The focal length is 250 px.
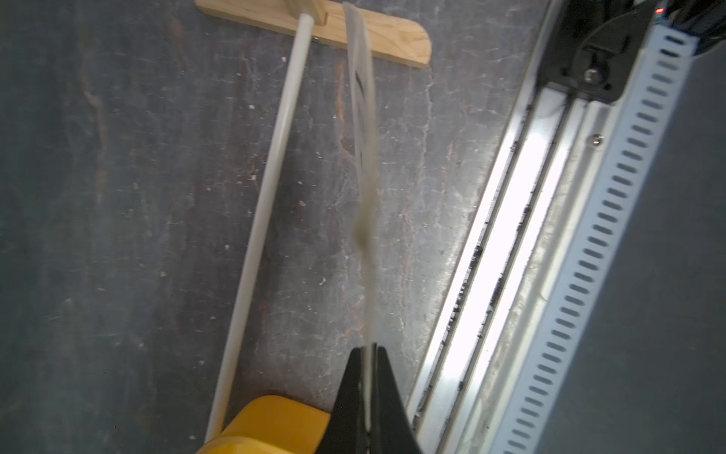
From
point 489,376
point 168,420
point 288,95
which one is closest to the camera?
point 288,95

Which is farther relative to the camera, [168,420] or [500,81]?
[168,420]

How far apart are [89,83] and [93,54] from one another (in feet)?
0.091

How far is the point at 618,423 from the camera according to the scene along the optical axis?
0.772 ft

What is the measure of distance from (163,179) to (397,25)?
10.39 inches

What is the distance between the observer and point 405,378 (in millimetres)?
249

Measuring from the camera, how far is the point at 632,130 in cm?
22.3

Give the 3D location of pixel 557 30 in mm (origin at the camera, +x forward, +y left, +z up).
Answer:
(218, -165, 153)

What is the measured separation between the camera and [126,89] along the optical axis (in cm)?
25.4

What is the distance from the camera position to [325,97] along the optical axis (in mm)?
241

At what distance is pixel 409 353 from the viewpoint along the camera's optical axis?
0.247 metres

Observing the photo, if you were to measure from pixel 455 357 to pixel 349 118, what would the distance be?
23.9 cm

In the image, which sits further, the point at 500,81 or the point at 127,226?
the point at 127,226

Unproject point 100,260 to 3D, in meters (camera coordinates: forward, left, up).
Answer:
(0.265, 0.279, -0.040)

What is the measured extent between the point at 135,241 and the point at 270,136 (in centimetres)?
17.4

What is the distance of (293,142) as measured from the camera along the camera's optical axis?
245mm

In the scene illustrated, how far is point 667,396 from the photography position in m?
0.231

